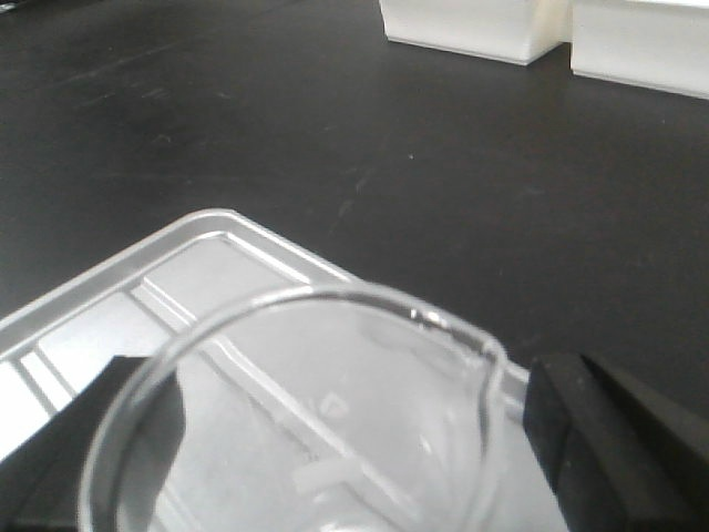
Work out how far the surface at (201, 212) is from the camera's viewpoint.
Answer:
around 0.259 m
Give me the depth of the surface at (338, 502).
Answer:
around 0.144 m
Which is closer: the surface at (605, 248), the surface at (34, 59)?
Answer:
the surface at (605, 248)
